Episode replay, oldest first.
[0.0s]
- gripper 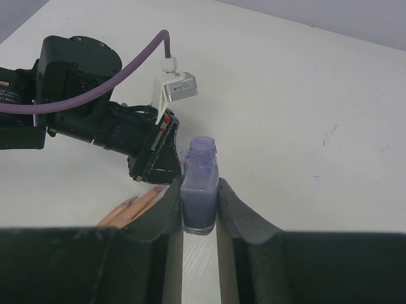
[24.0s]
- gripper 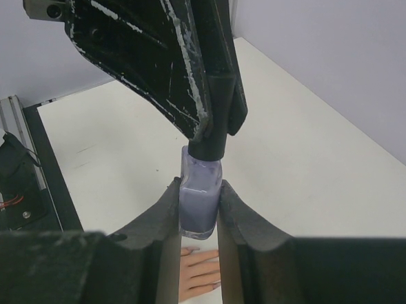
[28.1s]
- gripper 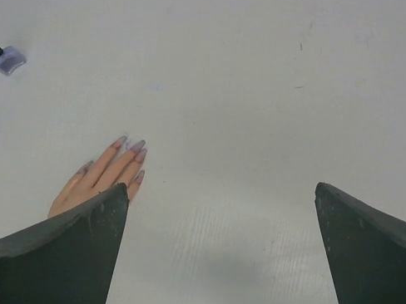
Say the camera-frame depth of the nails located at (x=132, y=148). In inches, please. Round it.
approximately 18 inches
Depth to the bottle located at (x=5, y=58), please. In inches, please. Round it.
approximately 20 inches
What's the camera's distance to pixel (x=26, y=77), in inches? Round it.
approximately 20 inches
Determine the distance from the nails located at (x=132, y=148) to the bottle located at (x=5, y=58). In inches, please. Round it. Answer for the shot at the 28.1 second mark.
approximately 10 inches
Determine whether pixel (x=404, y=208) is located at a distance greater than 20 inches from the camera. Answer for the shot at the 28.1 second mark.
no
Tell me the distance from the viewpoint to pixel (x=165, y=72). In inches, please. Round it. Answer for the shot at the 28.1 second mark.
approximately 19 inches
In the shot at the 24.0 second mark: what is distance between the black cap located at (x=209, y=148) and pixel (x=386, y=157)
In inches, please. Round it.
approximately 28 inches
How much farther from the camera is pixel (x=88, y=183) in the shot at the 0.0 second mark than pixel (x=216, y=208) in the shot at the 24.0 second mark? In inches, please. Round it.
13 inches
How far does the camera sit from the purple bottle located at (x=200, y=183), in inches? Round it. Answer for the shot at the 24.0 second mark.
approximately 4 inches
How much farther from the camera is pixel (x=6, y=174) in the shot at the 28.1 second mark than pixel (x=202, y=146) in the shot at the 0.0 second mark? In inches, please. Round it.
14 inches
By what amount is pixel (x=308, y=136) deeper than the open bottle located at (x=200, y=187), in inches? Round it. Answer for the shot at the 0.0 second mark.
approximately 13 inches
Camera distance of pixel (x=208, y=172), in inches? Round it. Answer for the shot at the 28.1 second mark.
approximately 17 inches
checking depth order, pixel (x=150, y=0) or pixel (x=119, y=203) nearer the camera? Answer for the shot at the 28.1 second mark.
pixel (x=119, y=203)
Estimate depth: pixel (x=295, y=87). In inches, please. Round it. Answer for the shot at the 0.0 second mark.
approximately 20 inches
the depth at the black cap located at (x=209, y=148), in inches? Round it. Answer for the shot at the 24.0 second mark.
approximately 4 inches
